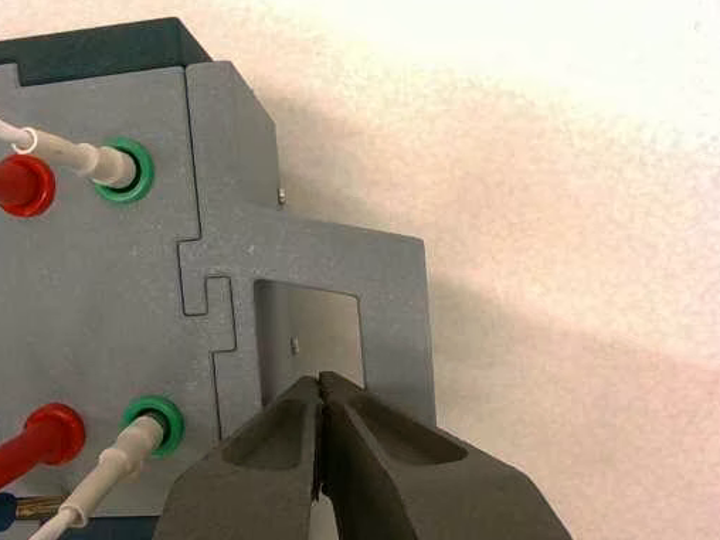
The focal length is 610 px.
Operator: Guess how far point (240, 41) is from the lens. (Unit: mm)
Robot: approx. 153 mm
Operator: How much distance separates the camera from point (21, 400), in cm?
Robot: approx. 11.6 cm
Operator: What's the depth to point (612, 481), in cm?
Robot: approx. 16.0 cm
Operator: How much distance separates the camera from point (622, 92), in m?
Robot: approx. 0.154 m
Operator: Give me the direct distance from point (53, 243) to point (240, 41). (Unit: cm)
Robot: approx. 7.3 cm
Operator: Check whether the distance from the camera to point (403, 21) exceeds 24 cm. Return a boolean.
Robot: false
